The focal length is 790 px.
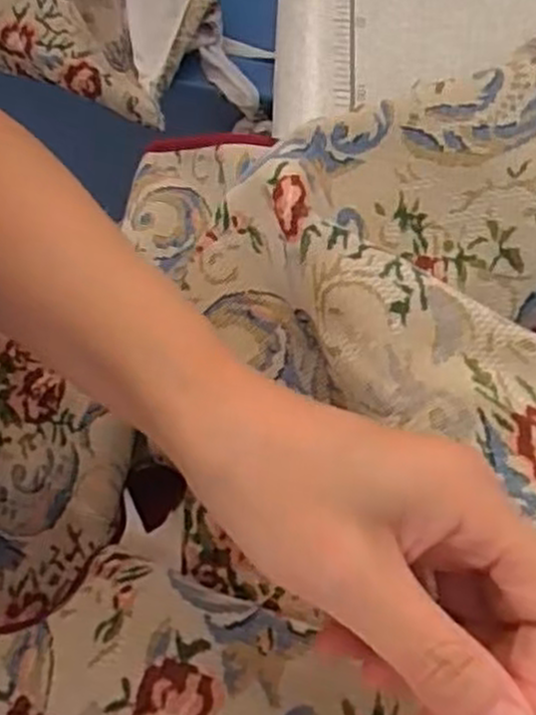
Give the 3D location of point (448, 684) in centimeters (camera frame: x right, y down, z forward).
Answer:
(4.3, 7.8, 21.6)

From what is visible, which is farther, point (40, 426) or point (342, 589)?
point (40, 426)

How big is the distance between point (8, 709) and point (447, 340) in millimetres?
239

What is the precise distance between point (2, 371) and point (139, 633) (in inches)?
8.33

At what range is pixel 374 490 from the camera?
224 millimetres

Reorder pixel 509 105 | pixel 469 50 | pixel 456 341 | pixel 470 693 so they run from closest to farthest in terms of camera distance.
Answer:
pixel 470 693, pixel 456 341, pixel 509 105, pixel 469 50

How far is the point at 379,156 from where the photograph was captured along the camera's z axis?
398mm

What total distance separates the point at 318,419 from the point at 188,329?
51mm

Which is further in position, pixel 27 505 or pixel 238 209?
pixel 27 505

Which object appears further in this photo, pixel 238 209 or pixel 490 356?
pixel 238 209

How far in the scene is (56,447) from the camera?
1.589 feet

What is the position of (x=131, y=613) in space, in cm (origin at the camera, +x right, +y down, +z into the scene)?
(-6.0, 10.8, 35.6)

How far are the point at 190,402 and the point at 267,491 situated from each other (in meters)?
0.035

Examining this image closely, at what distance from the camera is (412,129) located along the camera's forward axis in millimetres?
394

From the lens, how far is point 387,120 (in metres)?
0.395

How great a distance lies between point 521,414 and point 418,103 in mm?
164

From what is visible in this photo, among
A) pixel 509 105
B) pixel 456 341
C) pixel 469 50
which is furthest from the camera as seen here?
pixel 469 50

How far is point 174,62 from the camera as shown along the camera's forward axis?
2.005 ft

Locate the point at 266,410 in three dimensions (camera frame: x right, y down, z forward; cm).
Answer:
(-0.1, 1.5, 23.8)

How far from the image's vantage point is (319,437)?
9.11 inches

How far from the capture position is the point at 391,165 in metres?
0.398

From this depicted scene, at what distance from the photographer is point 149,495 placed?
1.701 feet

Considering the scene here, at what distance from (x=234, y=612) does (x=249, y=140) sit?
0.246m
